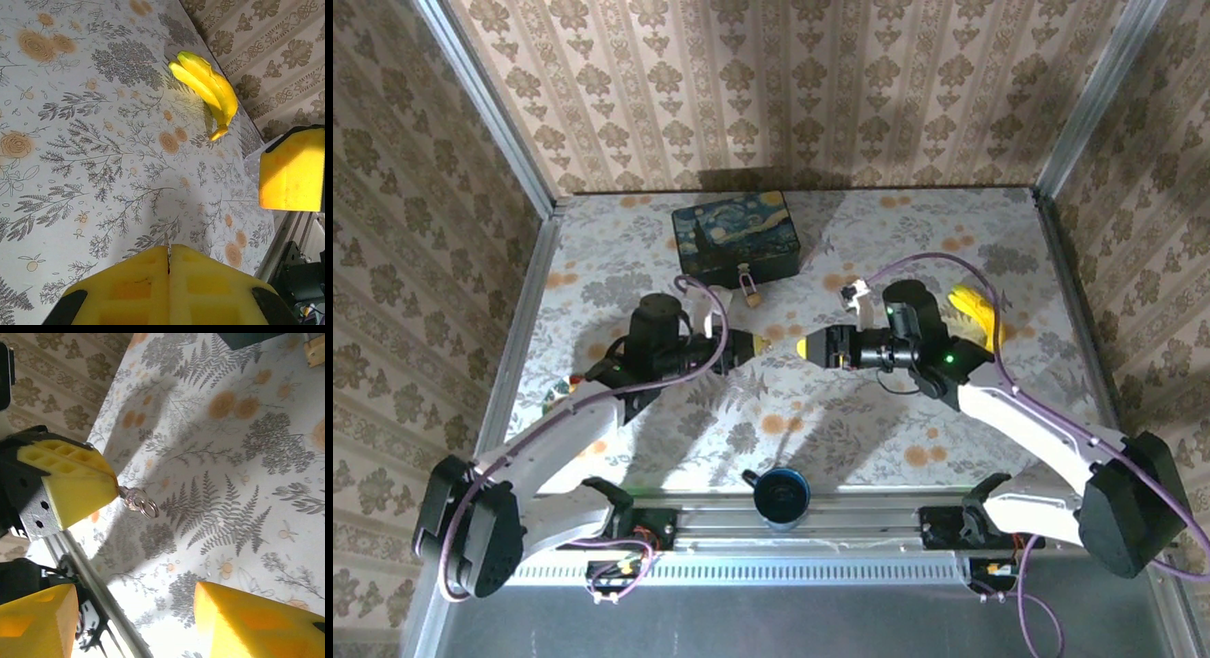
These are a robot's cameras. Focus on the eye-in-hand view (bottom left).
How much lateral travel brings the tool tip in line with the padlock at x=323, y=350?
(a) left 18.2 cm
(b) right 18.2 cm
(b) right 18.2 cm

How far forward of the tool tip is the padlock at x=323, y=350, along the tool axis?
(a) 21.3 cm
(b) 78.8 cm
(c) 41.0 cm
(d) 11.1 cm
(a) 21.3 cm

